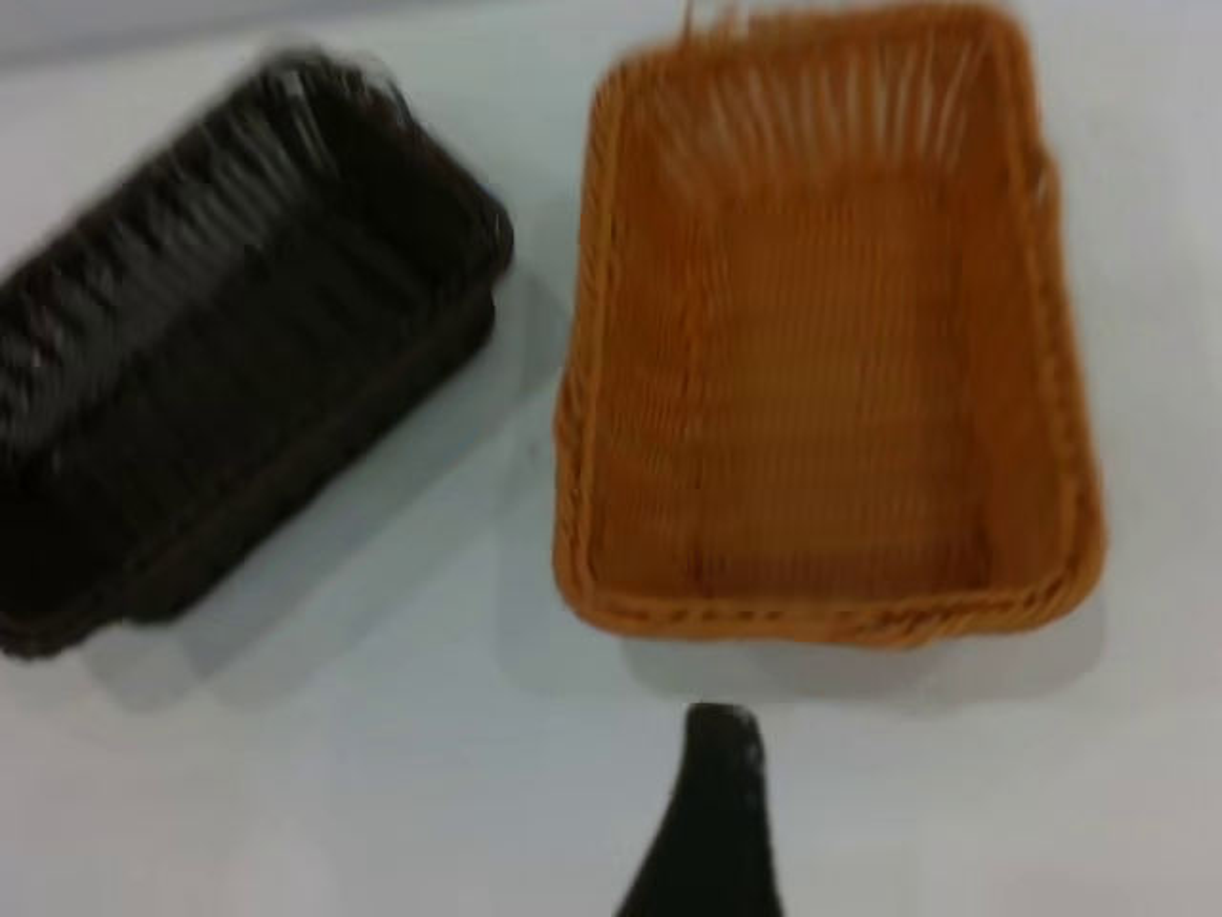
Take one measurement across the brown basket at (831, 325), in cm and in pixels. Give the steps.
Real span ~ 18.9 cm
Opposite edges: (570, 347), (1071, 314)
Span in the image = sqrt((1071 - 570)**2 + (347 - 314)**2) = 502 px
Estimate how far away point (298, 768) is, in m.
0.52
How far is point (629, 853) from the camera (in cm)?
46.9
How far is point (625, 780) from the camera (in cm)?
48.1
